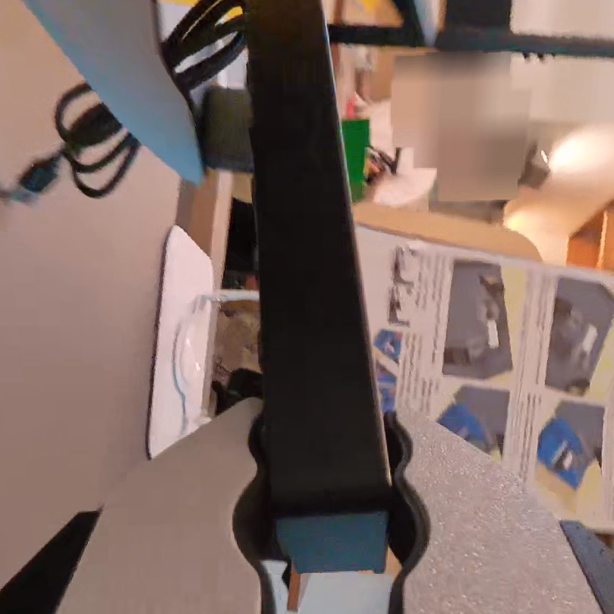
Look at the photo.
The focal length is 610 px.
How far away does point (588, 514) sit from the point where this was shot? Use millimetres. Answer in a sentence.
The camera is separated from point (588, 514) by 611 millimetres.
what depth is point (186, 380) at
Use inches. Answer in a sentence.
In this image, the depth of point (186, 380) is roughly 25.3 inches.
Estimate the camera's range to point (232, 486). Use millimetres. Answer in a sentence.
The distance between the lens and point (232, 486) is 96 millimetres.
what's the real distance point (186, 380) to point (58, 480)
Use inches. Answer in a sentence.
Going straight from point (186, 380) to point (58, 480) covers 9.8 inches.
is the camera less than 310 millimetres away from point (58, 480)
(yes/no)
No.
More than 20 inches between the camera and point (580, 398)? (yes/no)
Yes.
